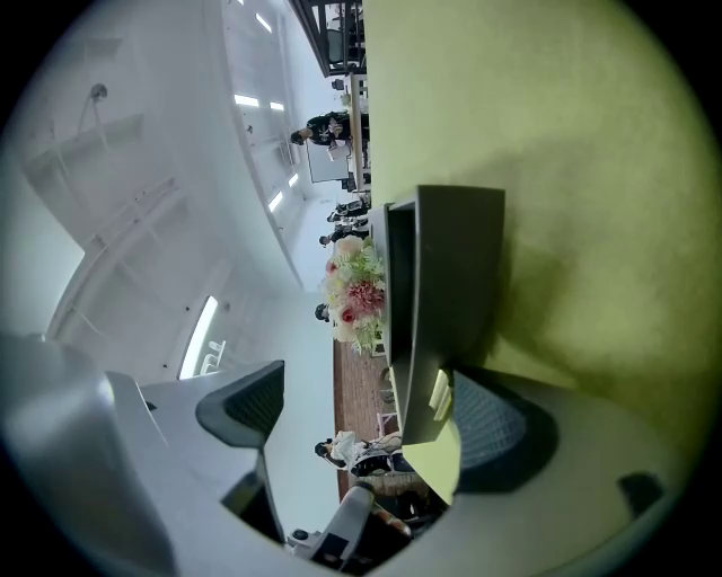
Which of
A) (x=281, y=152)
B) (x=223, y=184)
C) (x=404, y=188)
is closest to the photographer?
(x=404, y=188)

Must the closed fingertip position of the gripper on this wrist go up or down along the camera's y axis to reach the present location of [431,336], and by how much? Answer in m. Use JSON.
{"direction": "up", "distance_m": 0.031}

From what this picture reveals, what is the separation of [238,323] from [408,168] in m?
3.588

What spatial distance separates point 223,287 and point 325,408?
268.3 centimetres

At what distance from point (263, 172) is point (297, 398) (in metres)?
5.177

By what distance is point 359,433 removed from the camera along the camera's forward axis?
2.210m

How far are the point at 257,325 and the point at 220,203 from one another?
242.9cm

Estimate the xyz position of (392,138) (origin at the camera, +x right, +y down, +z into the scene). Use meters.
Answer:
(0.051, -0.256, 0.238)

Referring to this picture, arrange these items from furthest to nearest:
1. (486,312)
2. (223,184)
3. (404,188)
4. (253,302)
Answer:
(253,302)
(223,184)
(404,188)
(486,312)

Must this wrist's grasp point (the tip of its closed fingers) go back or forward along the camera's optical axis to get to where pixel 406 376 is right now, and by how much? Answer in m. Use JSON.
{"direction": "forward", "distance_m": 0.115}

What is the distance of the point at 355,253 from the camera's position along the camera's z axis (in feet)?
0.757

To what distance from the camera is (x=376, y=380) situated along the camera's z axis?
8.902 feet

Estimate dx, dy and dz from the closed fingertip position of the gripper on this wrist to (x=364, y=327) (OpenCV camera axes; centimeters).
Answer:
(1.1, 0.6, 13.5)

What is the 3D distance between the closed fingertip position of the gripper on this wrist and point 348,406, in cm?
305.9

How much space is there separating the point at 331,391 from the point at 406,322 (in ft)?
9.767

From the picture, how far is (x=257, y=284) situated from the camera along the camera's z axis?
10.938 feet

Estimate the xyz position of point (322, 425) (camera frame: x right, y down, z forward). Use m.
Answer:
(-0.644, 2.233, 2.247)

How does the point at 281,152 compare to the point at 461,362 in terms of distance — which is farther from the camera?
the point at 281,152

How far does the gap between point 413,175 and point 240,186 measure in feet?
8.818

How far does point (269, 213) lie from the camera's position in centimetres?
231.0

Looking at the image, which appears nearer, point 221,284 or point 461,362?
point 461,362

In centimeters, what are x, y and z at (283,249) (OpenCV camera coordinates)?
(-139.5, -65.1, 283.8)

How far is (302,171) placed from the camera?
4787mm

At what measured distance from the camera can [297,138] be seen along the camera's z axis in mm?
1596

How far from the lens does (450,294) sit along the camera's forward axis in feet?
0.202

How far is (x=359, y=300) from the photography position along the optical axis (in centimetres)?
23.3
